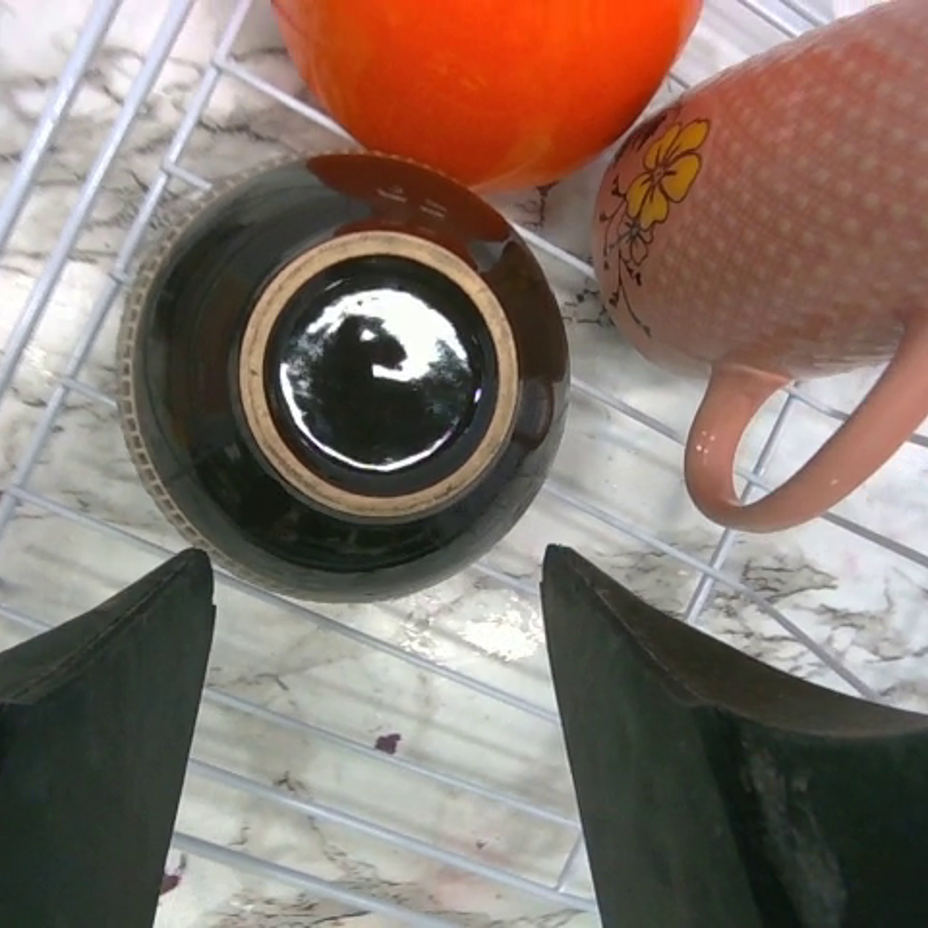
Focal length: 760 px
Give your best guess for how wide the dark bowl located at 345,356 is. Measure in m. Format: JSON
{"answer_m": 0.098}
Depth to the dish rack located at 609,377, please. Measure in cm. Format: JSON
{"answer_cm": 24.6}
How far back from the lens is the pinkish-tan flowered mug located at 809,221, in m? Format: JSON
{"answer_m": 0.141}
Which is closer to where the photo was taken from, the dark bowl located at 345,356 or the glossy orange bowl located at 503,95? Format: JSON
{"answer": "dark bowl"}
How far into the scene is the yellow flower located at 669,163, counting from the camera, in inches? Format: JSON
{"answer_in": 6.8}
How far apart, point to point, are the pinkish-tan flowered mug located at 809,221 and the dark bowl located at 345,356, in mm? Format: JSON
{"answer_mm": 90}
